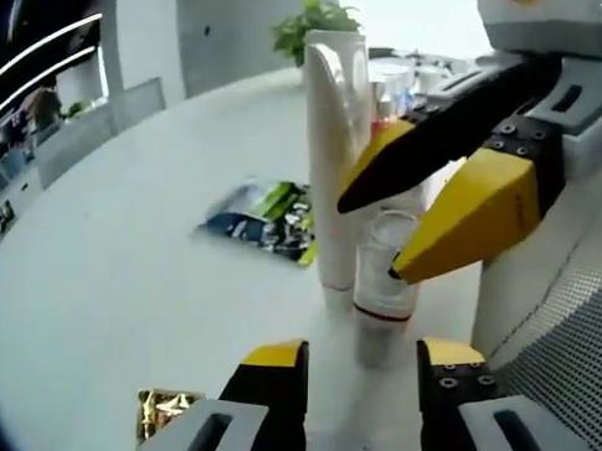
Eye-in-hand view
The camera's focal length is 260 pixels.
The camera's distance to the potted plant at (315, 21) comes out to 73cm.
When the tall white tube at (334, 149) and point (233, 335) are compared by distance to the camera, the closer is the tall white tube at (334, 149).
The gold packet at (168, 409) is at a depth of 14cm.
In camera coordinates, point (191, 118) has a depth of 72cm.
A straight line from the tall white tube at (334, 149) to the potted plant at (315, 21) would be 92cm long.
